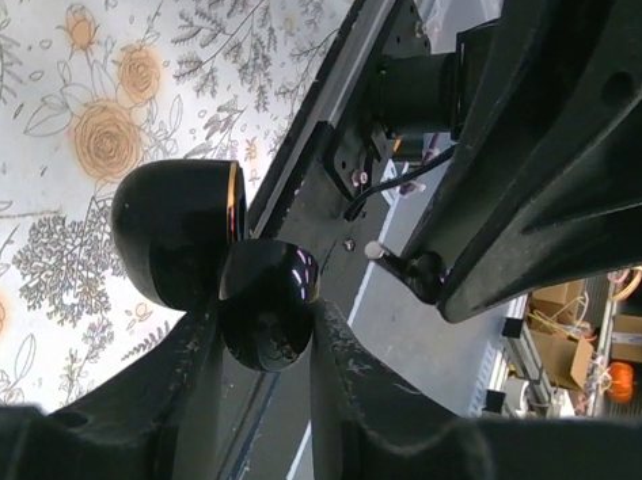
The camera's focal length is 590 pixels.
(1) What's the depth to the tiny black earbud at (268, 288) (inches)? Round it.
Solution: 5
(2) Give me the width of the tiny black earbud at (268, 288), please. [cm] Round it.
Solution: 2
